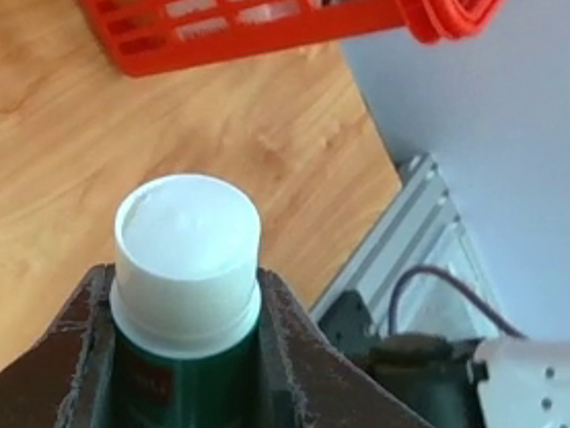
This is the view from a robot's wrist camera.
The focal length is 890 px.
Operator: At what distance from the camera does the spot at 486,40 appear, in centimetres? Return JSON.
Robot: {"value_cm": 80.0}
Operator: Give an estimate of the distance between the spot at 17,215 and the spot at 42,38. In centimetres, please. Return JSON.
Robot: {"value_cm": 11.3}
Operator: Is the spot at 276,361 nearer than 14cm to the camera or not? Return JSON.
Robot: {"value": true}
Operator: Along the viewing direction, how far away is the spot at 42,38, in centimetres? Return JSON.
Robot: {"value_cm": 52.4}
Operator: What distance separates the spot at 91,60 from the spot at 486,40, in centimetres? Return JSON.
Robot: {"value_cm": 39.2}
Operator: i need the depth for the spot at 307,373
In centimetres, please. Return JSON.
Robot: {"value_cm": 10.0}
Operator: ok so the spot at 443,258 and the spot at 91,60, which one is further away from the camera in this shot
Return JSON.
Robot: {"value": "spot at 443,258"}
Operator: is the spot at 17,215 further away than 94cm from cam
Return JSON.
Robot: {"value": false}
